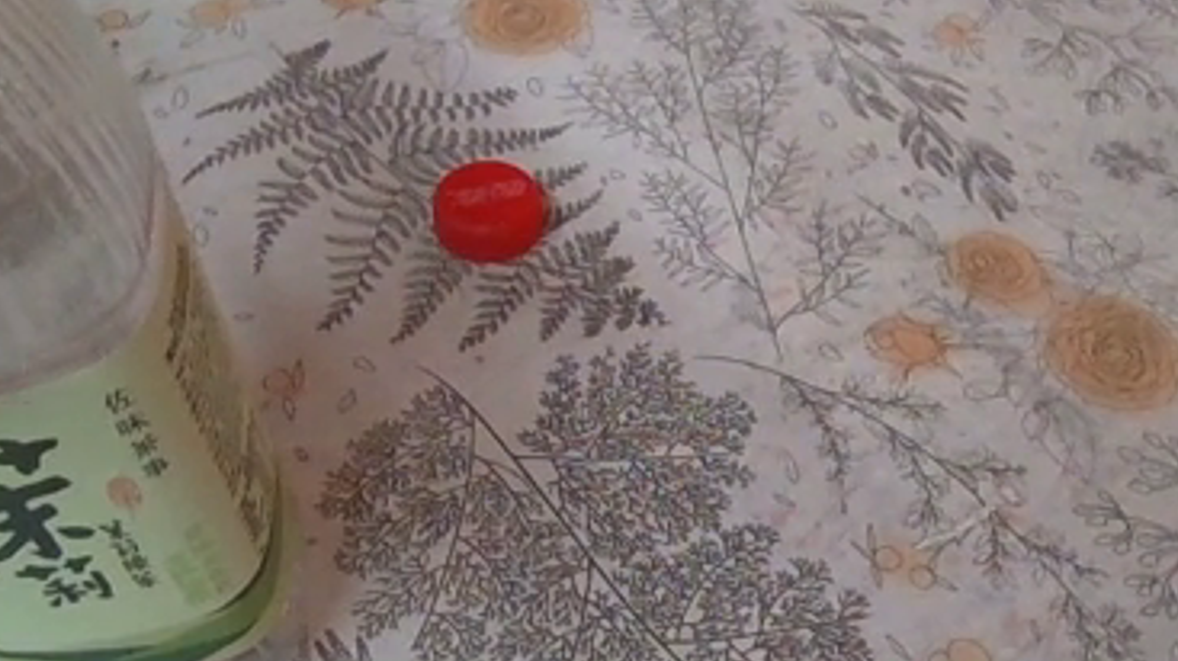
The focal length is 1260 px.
Looking at the picture, what's the actual width of the red cap?
(1) 30 mm
(2) 17 mm
-> (1) 30 mm
I need the actual distance from the table cover @ 1073,412 to the red cap @ 489,203, not the on-screen one.
(1) 624 mm
(2) 164 mm
(3) 1218 mm
(4) 320 mm
-> (2) 164 mm
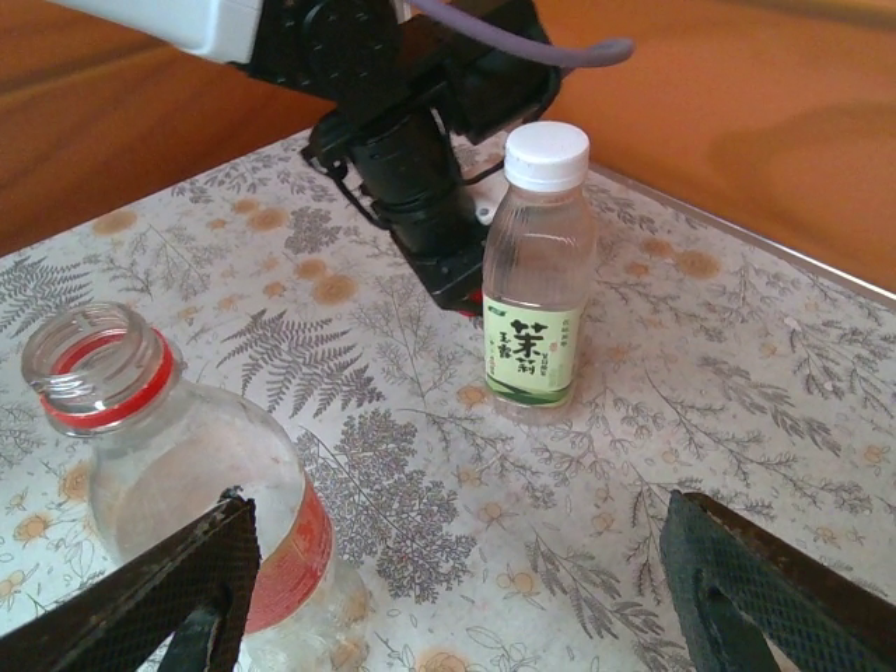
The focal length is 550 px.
Looking at the picture, what's the actual width of the tall bottle @ 542,237?
(1) 175 mm
(2) 59 mm
(3) 102 mm
(4) 301 mm
-> (2) 59 mm
I need the actual distance from the green-yellow label @ 529,343 to the tall bottle @ 542,237, not the on-screen one.
(1) 118 mm
(2) 24 mm
(3) 41 mm
(4) 70 mm
-> (4) 70 mm
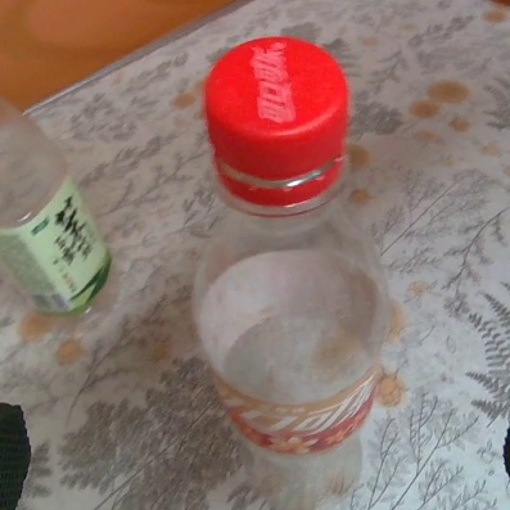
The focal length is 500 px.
I need the actual distance from the shorter bottle @ 3,183 to the short bottle @ 290,302, not the on-screen one.
(1) 200 mm
(2) 113 mm
-> (1) 200 mm
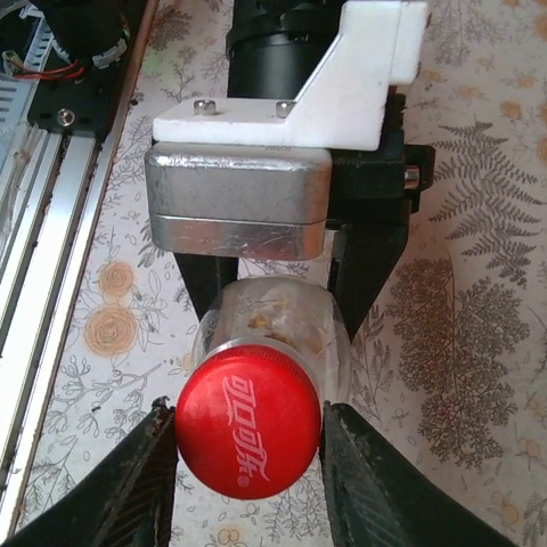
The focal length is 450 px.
I need the actual distance from the red cap @ 247,409 to the shorter bottle @ 270,356, not the on-screen one.
-> 12 mm
